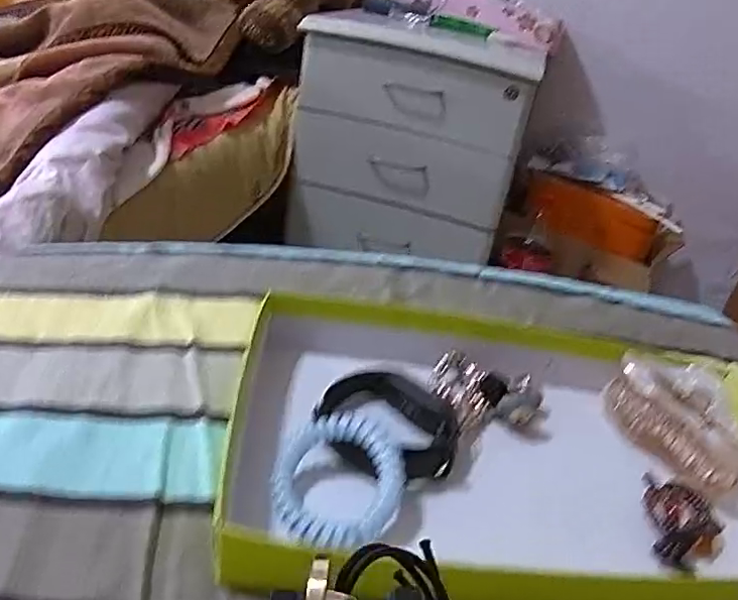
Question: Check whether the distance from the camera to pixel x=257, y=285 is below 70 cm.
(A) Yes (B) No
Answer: (A)

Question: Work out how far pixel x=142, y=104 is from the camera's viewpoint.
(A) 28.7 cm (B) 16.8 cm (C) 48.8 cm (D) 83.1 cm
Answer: (D)

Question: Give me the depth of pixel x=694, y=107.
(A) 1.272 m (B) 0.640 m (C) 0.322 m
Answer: (A)

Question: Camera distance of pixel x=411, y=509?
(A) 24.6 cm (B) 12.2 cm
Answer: (A)

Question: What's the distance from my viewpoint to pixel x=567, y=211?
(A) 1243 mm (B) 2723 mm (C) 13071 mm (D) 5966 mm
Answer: (A)

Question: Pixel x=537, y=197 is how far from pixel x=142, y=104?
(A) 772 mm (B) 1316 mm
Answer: (A)

